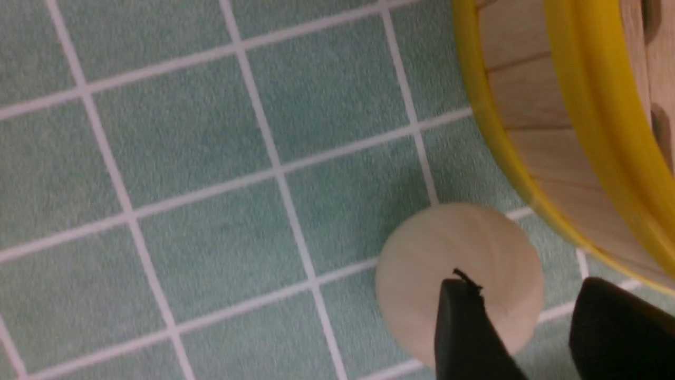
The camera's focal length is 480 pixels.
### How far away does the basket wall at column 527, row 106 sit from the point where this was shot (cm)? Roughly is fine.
13 centimetres

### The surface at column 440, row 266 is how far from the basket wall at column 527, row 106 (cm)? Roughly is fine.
5 centimetres

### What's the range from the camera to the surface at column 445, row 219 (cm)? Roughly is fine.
14 centimetres

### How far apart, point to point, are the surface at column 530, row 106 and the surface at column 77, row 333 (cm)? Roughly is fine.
15 centimetres

